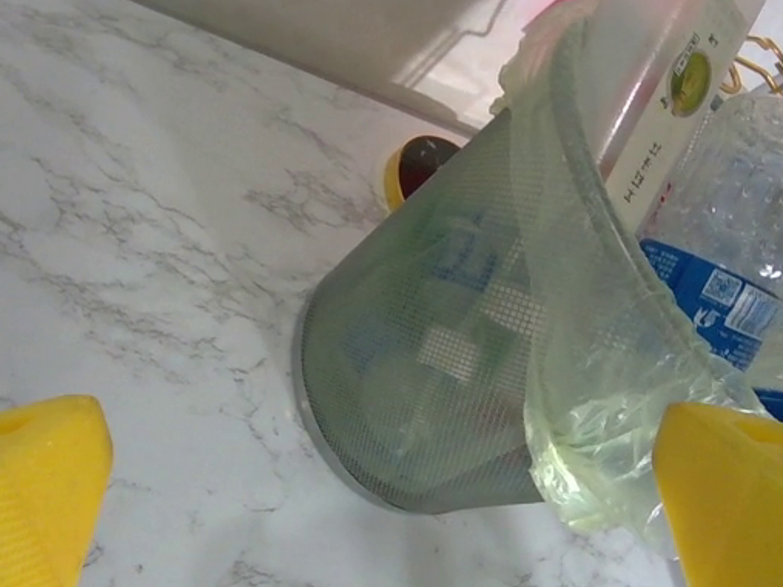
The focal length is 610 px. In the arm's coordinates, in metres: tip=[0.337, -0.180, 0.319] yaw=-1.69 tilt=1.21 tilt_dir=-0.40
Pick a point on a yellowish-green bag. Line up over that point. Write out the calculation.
Yellowish-green bag: at (594, 384)
Where the gripper would land: (24, 574)
Offset right in the picture ~ 0.148 m
Offset up in the picture ~ 0.061 m
Picture right, in the arm's axes = (cos(yaw), sin(yaw)) = (cos(-1.69), sin(-1.69)) = (-0.119, -0.993)
Picture up, in the arm's axes = (-sin(yaw), cos(yaw)) = (0.993, -0.119)
Move = offset right * picture right + offset up * picture up = 0.148 * (-0.119, -0.993) + 0.061 * (0.993, -0.119) = (0.043, -0.154) m
Target = tip + move = (0.337, -0.180) + (0.043, -0.154) = (0.380, -0.334) m
Distance to move = sqrt(0.043**2 + (-0.154)**2) = 0.160 m
Lined up before the move (within 0.02 m)? 0.160 >= 0.02, so no
